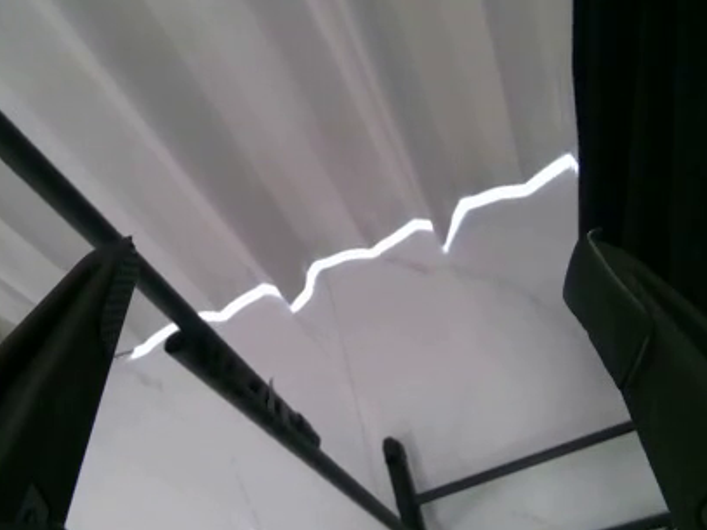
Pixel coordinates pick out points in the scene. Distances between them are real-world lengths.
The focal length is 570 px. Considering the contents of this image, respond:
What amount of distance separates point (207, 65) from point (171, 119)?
0.131 m

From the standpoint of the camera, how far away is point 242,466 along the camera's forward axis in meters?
1.233

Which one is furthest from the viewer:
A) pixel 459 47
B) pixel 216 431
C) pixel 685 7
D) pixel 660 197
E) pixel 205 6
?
pixel 216 431

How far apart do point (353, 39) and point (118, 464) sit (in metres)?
1.116

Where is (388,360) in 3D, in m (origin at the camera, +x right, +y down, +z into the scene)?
(0.076, 0.218, 1.289)

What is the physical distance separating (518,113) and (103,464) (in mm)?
1290

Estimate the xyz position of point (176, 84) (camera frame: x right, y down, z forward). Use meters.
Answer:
(-0.339, -0.345, 1.057)

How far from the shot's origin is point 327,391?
1.291 meters

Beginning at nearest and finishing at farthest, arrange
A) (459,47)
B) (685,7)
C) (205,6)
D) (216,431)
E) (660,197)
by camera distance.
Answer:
(685,7) → (660,197) → (205,6) → (459,47) → (216,431)

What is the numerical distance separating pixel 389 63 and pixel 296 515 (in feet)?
3.010

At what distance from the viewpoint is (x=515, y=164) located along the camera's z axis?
1391 mm

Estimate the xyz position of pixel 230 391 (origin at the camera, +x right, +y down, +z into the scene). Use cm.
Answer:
(-12.1, 12.4, 54.1)

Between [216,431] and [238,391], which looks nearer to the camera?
[238,391]

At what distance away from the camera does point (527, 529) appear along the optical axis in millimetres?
991

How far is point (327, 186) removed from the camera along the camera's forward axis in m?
1.337

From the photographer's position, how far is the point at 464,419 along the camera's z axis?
114.6 centimetres

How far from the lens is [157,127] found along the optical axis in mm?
1090

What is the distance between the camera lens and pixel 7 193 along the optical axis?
112.7 centimetres

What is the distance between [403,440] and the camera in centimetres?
116.3

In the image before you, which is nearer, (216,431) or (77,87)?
(77,87)

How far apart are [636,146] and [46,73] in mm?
958

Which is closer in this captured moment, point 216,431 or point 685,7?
point 685,7

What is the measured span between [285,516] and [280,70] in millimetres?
893
